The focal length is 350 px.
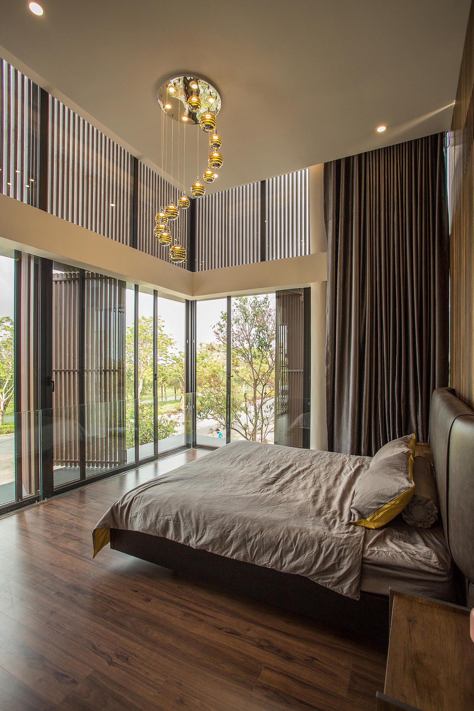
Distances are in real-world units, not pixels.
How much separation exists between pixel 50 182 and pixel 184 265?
85.2 inches

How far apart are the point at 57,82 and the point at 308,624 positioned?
3624 mm

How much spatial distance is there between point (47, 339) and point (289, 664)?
3145mm

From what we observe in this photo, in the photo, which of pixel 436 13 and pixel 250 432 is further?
pixel 250 432

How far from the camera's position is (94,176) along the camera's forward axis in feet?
12.4

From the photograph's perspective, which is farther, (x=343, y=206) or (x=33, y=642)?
(x=343, y=206)

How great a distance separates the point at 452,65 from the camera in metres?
2.19

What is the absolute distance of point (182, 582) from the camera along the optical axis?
210cm

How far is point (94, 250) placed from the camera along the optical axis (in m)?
3.57

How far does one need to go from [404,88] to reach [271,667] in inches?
135

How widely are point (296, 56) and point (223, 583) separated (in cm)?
309

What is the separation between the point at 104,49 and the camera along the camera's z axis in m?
2.10

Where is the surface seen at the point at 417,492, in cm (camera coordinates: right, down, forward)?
(93, 71, 180)

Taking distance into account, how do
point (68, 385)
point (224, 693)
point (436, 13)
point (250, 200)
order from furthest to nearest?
point (250, 200) > point (68, 385) > point (436, 13) > point (224, 693)

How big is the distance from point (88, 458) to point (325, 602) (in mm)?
2828

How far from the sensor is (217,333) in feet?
17.2

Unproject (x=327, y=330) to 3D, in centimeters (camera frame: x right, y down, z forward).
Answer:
(103, -28, 396)

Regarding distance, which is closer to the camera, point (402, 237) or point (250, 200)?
point (402, 237)

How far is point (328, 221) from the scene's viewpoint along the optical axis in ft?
13.2

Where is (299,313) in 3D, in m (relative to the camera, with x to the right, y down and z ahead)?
(0.81, -0.54, 4.55)

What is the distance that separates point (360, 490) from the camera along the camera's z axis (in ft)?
6.60

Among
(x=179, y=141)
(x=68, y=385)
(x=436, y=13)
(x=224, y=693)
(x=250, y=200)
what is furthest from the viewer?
(x=250, y=200)

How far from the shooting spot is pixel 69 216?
346cm
